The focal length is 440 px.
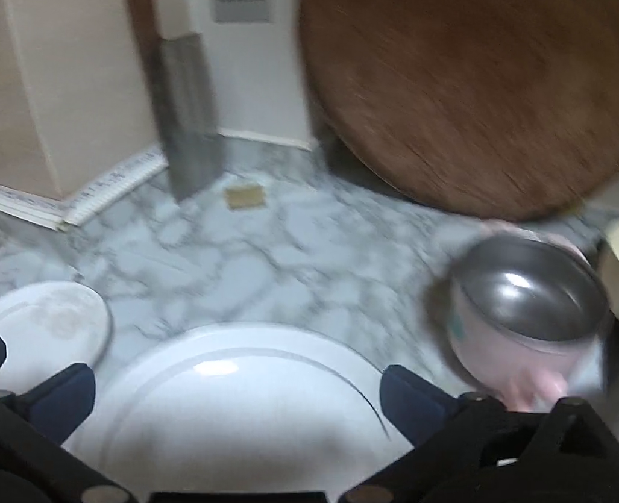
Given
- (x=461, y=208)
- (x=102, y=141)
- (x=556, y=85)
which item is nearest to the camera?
(x=556, y=85)

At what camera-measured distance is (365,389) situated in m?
0.288

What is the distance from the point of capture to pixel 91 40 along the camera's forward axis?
0.372m

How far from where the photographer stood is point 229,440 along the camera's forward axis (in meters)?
0.271

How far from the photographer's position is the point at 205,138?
545 millimetres

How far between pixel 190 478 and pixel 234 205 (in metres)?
0.337

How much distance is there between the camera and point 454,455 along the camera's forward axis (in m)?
0.072

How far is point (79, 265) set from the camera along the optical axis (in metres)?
0.422

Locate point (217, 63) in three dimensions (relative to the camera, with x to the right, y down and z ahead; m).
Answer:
(-0.108, -0.235, 0.517)

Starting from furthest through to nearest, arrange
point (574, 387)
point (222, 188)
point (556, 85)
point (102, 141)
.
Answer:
point (222, 188) → point (102, 141) → point (556, 85) → point (574, 387)

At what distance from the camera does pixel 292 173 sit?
554mm

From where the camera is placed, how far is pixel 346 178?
1.902 feet

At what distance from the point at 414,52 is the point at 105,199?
1.152 ft

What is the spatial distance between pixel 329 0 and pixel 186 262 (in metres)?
0.303

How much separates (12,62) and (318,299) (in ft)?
1.163

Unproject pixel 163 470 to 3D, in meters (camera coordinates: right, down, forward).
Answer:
(-0.087, 0.138, 0.246)

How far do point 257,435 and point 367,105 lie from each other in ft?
1.132

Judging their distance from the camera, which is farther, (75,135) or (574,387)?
(75,135)

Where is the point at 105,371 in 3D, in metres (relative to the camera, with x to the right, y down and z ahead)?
(-0.161, 0.097, 0.324)

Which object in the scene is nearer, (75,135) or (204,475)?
(204,475)

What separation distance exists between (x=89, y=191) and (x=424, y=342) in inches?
14.09

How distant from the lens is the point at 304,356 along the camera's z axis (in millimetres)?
308

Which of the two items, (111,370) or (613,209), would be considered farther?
(613,209)
